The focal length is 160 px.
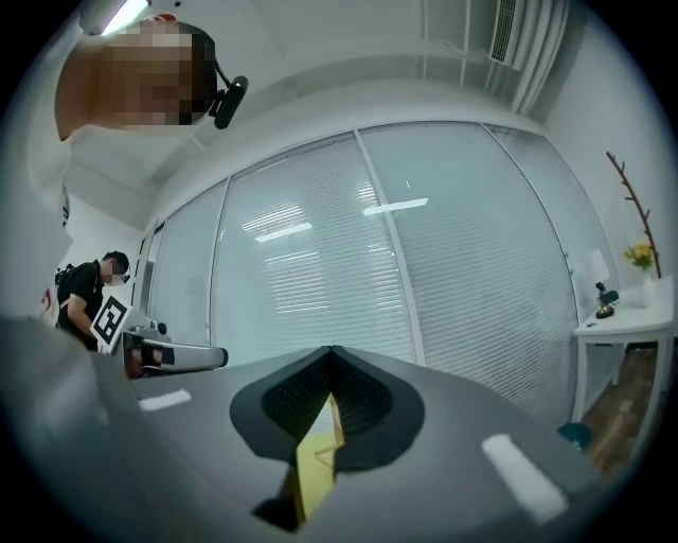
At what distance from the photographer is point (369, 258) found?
713 mm

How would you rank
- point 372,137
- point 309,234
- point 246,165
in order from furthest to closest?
point 246,165
point 372,137
point 309,234

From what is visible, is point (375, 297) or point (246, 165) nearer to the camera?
point (375, 297)

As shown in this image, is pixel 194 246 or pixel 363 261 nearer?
pixel 363 261

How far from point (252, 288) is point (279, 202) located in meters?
0.54

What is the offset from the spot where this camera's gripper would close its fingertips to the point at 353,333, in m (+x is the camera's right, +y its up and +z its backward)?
(0.071, -0.218, -0.541)

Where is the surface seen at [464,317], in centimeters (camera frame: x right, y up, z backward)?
(52.5, -20.0, -55.0)

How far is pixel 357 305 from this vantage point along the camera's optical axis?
675 mm

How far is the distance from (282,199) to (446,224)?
0.92 metres

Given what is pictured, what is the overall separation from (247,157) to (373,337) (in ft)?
5.46

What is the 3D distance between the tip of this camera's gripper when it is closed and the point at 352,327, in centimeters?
58.6

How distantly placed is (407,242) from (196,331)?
1.35m

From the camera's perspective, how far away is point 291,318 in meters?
0.71

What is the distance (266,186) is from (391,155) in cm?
84.7

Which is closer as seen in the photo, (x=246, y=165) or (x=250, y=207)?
(x=250, y=207)

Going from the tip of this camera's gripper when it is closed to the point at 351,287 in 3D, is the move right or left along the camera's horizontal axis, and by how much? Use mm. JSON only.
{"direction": "right", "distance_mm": 64}

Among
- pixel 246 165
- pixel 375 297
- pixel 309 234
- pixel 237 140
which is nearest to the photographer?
pixel 375 297

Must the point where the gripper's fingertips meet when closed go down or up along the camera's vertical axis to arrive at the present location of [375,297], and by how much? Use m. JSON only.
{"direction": "down", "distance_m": 0.066}

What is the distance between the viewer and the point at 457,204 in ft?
2.19

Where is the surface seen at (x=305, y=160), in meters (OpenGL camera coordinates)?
(-0.227, 0.757, -0.975)

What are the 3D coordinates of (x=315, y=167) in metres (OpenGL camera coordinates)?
(-0.151, 0.670, -0.934)

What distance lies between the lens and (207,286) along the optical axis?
864mm

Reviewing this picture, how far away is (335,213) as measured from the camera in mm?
806

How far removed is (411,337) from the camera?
592mm

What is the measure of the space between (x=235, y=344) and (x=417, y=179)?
1330 mm

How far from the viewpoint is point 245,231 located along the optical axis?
0.91 m

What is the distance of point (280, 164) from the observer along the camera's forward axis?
102.3 cm
